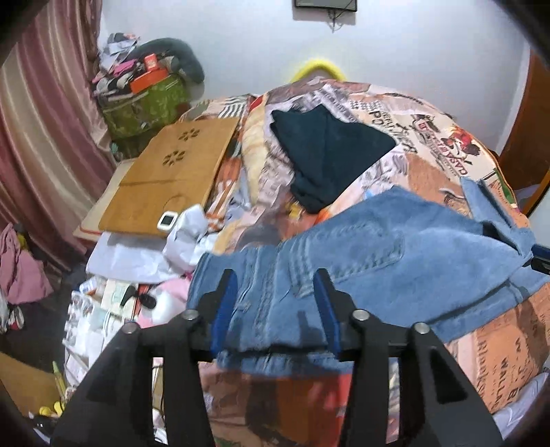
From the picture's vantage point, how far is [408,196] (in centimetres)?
28.1

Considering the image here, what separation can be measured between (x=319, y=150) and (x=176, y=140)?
1.607 ft

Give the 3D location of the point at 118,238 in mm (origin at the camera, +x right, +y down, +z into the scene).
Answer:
(-461, 51, 492)

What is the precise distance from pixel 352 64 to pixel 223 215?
142.8 cm

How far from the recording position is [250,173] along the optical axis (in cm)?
47.3

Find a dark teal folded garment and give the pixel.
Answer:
(327,151)

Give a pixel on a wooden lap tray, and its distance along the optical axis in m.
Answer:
[172, 175], 0.520 m

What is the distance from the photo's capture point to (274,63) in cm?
118.5

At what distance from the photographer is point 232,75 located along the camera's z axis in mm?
1266

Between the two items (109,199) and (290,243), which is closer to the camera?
(290,243)

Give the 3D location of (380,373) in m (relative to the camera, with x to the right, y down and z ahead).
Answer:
(0.032, 0.047, 0.047)

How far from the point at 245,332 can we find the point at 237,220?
22.4 cm

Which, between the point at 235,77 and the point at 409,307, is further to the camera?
the point at 235,77

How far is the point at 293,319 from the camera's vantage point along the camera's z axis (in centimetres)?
19.2

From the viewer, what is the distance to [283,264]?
250 millimetres

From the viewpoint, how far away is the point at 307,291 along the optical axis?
0.207 m

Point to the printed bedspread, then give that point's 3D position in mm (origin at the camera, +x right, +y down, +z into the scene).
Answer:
(430, 138), at (493, -267, 502)

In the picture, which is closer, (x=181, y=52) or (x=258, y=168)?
(x=258, y=168)

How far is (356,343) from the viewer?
6.5 centimetres

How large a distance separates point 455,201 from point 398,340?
1.537ft

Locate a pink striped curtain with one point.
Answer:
(41, 120)
